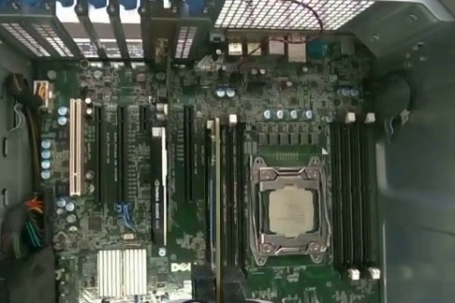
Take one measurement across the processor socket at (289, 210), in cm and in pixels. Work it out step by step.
Real size ≈ 8.2 cm
Endpoints: (289, 167), (289, 254)
Size in the image = 254 - 167 = 87 px
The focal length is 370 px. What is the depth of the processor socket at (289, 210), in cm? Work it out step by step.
Distance from the camera = focal length × real size / size in the image = 370 × 8.2 / 87 = 34.9 cm
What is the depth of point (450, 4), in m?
0.232
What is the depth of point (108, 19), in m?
0.252
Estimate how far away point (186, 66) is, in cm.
35.6
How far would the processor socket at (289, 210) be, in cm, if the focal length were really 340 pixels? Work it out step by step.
Distance from the camera = focal length × real size / size in the image = 340 × 8.2 / 87 = 32.0 cm
